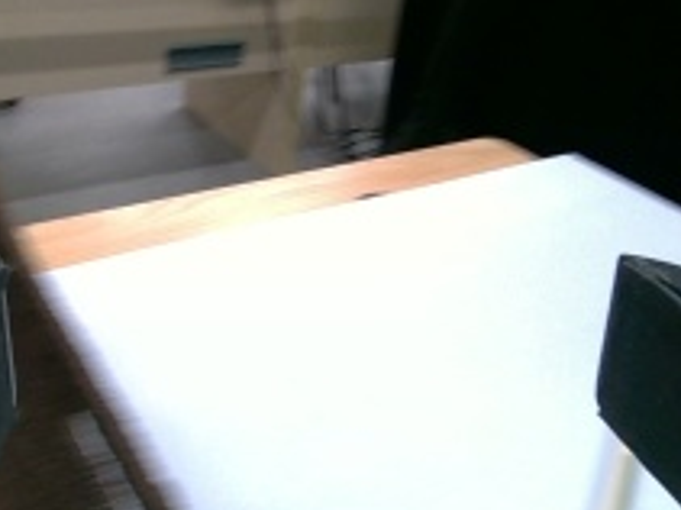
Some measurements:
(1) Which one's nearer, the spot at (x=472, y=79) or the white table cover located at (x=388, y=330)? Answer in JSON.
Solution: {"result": "white table cover located at (x=388, y=330)"}
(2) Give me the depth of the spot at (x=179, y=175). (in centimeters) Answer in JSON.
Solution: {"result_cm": 187.3}
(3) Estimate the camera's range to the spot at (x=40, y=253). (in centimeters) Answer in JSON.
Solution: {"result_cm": 50.8}
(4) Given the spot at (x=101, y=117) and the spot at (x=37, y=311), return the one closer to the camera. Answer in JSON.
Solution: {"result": "spot at (x=37, y=311)"}
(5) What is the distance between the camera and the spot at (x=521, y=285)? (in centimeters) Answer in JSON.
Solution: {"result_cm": 55.7}
